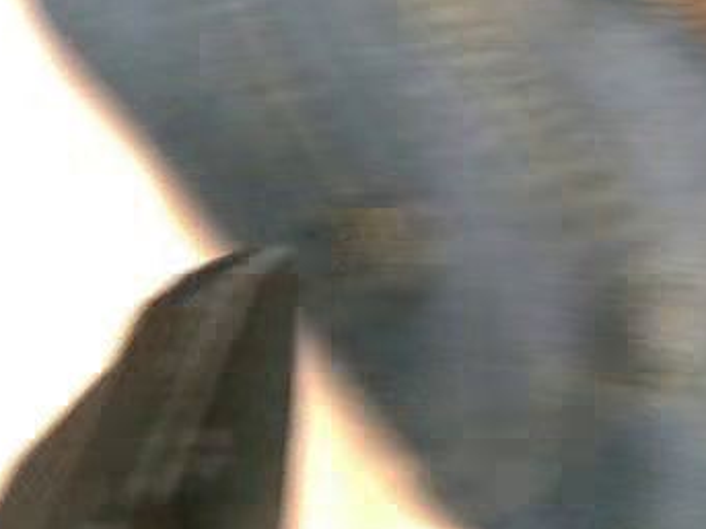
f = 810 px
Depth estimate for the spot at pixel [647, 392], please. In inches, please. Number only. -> 5.0
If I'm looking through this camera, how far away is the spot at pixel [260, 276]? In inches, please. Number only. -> 3.4
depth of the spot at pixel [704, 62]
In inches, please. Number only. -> 5.6
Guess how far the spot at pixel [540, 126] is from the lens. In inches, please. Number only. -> 5.6
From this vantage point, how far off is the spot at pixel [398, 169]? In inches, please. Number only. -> 5.6
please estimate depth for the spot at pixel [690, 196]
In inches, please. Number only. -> 5.3
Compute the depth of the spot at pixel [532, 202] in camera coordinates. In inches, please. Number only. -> 5.4
